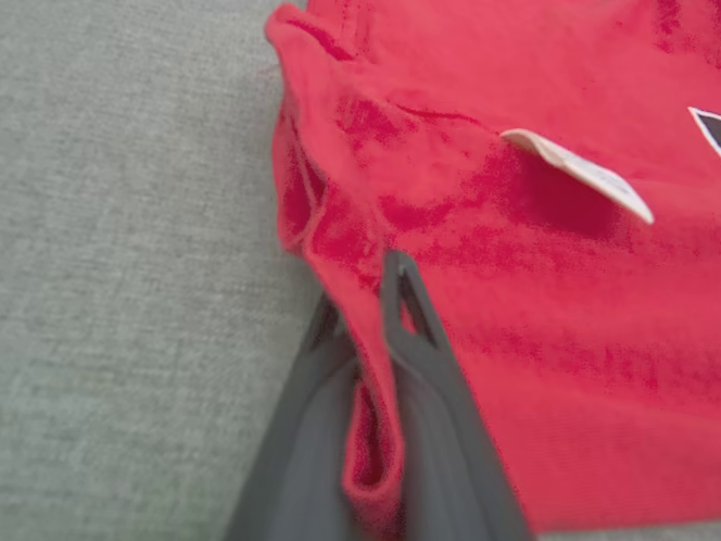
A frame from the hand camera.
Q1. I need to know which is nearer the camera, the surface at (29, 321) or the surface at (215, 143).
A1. That's the surface at (29, 321).

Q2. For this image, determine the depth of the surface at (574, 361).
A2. About 10.6 centimetres.

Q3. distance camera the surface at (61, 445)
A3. That's 8.5 centimetres.

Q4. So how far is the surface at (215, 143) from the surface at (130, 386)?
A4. Around 6.0 centimetres, point to point.

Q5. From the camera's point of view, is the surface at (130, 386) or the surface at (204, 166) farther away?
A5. The surface at (204, 166), it's more distant.

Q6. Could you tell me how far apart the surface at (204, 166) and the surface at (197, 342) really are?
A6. Best guess: 4.4 centimetres.

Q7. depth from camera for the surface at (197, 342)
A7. That's 9.8 centimetres.

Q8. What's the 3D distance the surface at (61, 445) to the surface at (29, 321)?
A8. My estimate is 2.3 centimetres.

